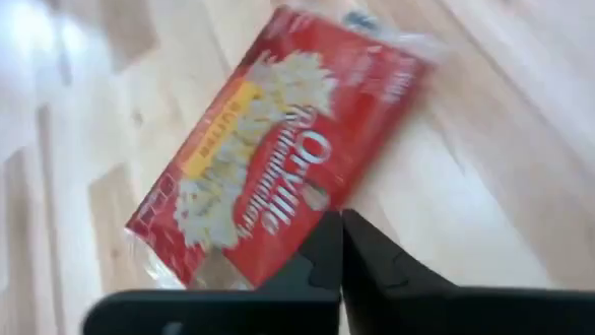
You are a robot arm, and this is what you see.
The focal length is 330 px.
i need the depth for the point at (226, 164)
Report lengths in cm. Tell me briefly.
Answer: The range from the camera to the point at (226, 164) is 17.7 cm.
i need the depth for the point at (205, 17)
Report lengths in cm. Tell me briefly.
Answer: The range from the camera to the point at (205, 17) is 23.6 cm.
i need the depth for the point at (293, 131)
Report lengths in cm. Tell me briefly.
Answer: The range from the camera to the point at (293, 131) is 16.5 cm.
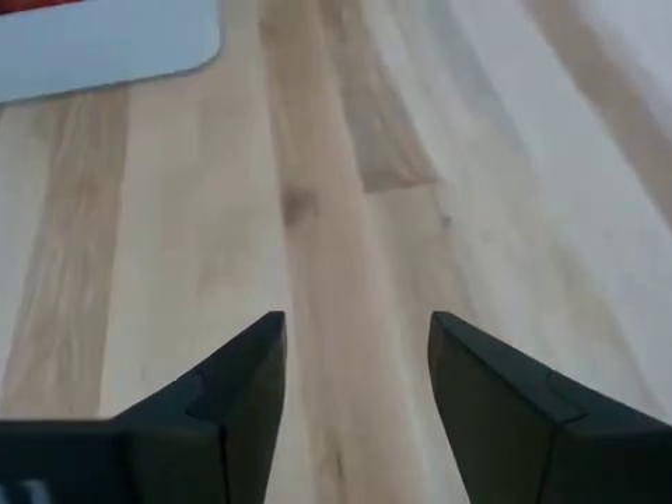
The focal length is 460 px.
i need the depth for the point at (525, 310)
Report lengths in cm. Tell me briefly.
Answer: The range from the camera to the point at (525, 310) is 19.5 cm.
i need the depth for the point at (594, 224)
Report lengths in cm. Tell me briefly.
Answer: The range from the camera to the point at (594, 224) is 21.5 cm.
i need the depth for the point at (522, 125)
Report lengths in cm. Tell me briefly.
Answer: The range from the camera to the point at (522, 125) is 25.0 cm.
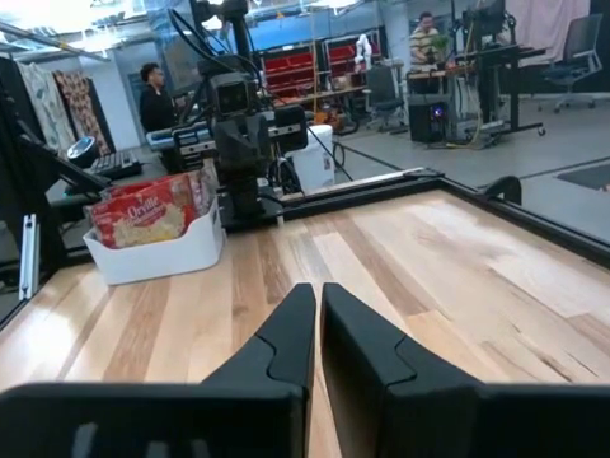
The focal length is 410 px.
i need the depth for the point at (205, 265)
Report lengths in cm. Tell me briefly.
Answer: The range from the camera to the point at (205, 265) is 61.3 cm.
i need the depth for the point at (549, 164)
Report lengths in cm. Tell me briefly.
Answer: The range from the camera to the point at (549, 164) is 363.6 cm.
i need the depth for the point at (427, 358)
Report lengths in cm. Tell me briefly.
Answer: The range from the camera to the point at (427, 358) is 6.8 cm.
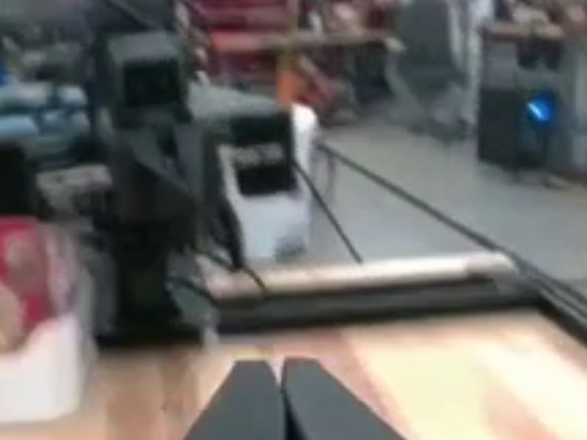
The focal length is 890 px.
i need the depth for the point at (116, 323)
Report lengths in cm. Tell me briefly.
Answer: The range from the camera to the point at (116, 323) is 77.6 cm.
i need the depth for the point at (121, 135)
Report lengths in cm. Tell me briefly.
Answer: The range from the camera to the point at (121, 135) is 60.3 cm.
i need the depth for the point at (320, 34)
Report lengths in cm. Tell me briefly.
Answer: The range from the camera to the point at (320, 34) is 520.7 cm.
